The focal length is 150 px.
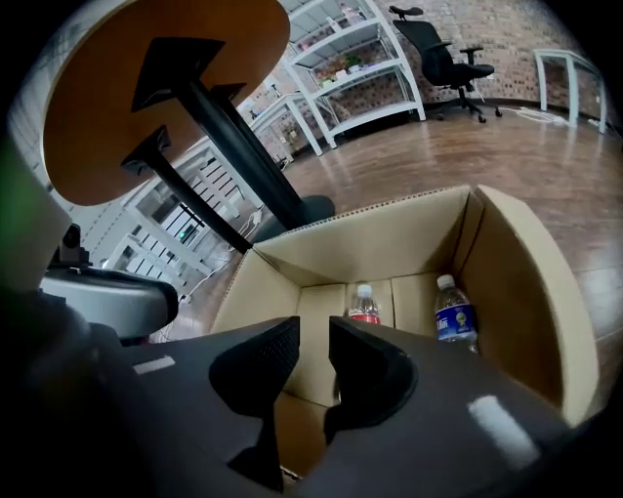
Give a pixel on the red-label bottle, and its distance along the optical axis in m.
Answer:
(364, 308), 0.267 m

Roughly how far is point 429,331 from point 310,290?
11.79 inches

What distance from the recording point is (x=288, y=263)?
0.331m

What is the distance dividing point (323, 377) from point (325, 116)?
2.444 meters

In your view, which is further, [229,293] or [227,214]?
[227,214]

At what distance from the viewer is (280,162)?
231.8 centimetres

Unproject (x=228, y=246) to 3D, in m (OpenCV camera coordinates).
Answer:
(-0.696, -0.019, 1.127)

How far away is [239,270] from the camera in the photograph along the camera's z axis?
284mm

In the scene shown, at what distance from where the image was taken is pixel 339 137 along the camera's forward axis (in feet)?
5.736

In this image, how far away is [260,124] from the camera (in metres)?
1.356

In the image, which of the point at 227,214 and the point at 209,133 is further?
the point at 227,214

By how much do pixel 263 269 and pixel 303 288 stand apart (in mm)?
144

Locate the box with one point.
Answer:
[410, 233]

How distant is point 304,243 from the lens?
270 mm

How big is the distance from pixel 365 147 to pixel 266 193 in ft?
3.386

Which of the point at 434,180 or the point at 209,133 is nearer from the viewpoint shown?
the point at 209,133

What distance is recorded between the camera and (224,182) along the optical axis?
2.438 m

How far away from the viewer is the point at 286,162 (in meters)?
2.175

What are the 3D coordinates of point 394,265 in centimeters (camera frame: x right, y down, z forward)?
(16.5, 3.2, 26.5)

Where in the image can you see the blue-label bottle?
(454, 316)
